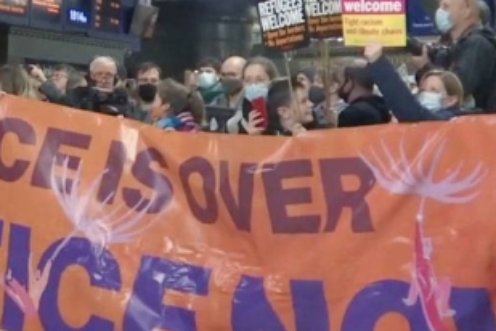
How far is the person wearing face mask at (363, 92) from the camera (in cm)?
576.6
